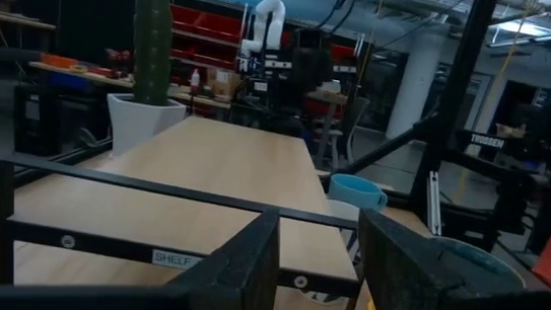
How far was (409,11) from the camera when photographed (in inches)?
165.30

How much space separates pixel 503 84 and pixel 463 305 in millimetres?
5107

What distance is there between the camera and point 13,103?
279.4cm

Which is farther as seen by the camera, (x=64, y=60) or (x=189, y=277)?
(x=64, y=60)

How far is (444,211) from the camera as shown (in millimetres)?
753

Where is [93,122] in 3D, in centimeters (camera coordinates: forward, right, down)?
(277.6, -148.4, -26.8)

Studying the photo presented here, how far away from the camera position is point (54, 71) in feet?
9.497

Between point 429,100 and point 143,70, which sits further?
point 429,100

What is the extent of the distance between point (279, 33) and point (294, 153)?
2.245m

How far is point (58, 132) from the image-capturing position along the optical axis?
9.266 ft

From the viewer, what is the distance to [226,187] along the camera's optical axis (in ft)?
0.953

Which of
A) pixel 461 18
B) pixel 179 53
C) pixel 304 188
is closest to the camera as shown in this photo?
pixel 304 188

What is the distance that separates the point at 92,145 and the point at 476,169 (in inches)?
34.06

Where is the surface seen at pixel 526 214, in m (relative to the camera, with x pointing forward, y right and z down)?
(0.765, 0.618, 0.146)

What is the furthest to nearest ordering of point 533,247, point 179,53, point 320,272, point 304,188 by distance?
1. point 179,53
2. point 533,247
3. point 304,188
4. point 320,272

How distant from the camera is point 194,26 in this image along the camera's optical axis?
12.487 ft

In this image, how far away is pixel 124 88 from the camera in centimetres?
290.4

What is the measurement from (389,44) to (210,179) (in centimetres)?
452.6

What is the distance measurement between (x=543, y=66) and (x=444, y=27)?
1342 millimetres

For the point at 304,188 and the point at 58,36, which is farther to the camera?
the point at 58,36

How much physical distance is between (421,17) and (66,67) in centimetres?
403.3

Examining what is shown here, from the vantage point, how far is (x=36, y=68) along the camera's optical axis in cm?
296.6

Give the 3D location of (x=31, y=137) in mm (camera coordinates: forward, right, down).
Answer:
(2833, -2023, -145)
